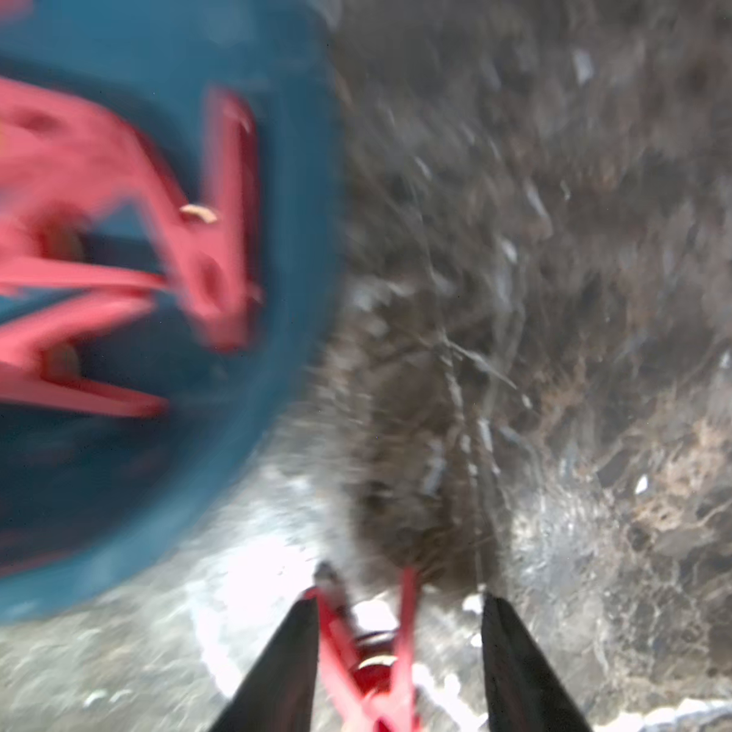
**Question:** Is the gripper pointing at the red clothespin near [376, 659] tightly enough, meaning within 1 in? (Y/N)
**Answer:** N.

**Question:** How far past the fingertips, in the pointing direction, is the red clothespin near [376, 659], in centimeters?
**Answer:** 1.0 cm.

